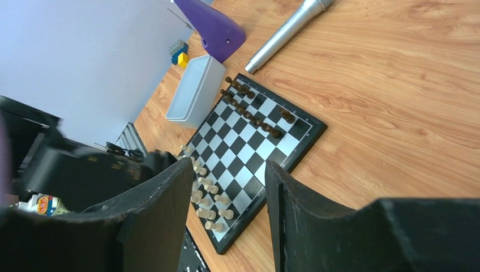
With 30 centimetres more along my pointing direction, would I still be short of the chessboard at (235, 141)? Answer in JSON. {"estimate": false}
